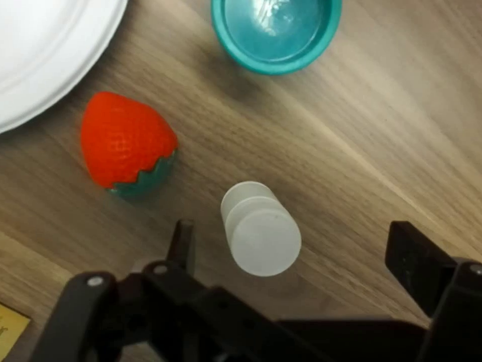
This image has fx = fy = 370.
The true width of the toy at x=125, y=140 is 4.5 centimeters.
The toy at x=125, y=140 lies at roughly 16.3 centimeters from the camera.
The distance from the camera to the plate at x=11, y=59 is 18.5 centimeters.
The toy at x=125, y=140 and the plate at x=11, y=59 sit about 8.0 centimeters from each other.
